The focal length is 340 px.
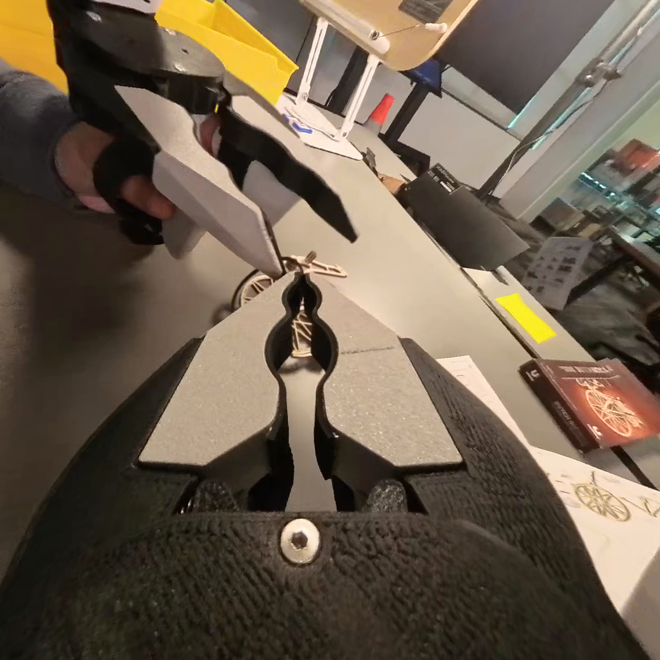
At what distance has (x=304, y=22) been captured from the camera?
92.31 inches

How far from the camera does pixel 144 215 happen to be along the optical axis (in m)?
0.166

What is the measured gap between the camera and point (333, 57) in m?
2.303

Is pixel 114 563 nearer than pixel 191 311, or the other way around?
pixel 114 563

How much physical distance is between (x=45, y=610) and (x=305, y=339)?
200 mm

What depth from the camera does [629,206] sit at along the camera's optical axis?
516.6 cm

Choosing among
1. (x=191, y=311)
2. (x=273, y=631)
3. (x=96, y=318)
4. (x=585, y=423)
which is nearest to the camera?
(x=273, y=631)

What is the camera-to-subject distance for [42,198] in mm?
201

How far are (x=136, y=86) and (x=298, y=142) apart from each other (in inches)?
3.15

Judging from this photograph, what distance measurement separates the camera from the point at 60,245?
19.1 centimetres

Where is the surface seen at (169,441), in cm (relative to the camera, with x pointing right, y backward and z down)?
(-3.3, -6.8, 2.2)

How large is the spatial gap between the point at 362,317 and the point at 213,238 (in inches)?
8.08

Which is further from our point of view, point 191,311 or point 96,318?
point 191,311

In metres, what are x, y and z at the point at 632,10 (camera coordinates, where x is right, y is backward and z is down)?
(3.030, -3.456, -3.249)

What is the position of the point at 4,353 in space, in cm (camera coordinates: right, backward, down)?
(-14.8, -14.3, 1.0)

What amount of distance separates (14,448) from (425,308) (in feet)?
1.121

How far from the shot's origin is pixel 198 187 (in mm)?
122

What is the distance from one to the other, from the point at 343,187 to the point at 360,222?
0.092m

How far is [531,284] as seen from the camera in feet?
7.519

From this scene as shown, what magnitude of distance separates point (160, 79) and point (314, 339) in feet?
0.465

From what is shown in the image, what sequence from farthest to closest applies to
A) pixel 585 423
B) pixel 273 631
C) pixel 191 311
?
pixel 585 423 → pixel 191 311 → pixel 273 631

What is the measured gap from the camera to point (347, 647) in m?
0.044
